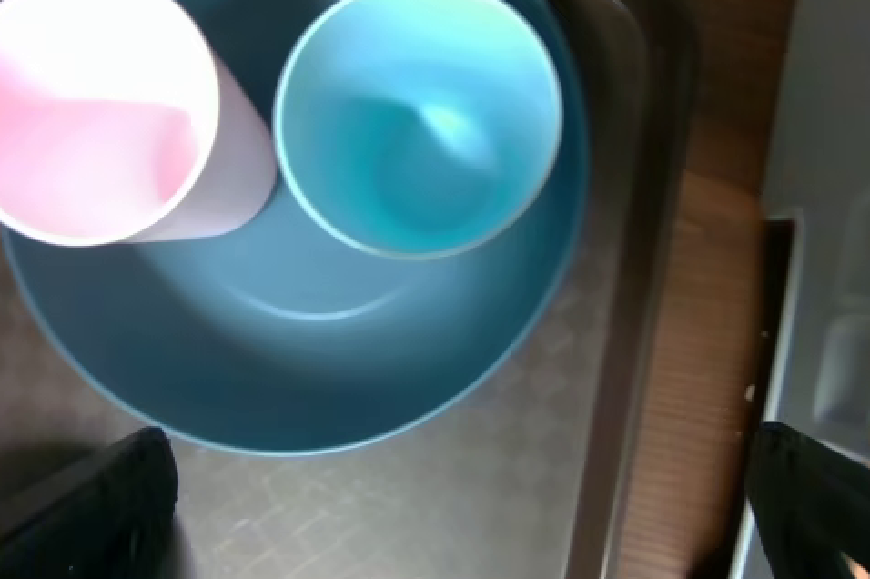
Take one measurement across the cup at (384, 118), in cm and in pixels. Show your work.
Actual size ≈ 7.6 cm
Opposite edges: (273, 118), (561, 118)
Size in pixels = 561 − 273 = 288 px
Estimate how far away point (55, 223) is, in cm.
16.5
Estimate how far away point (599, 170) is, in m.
0.24
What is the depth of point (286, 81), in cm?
15.7
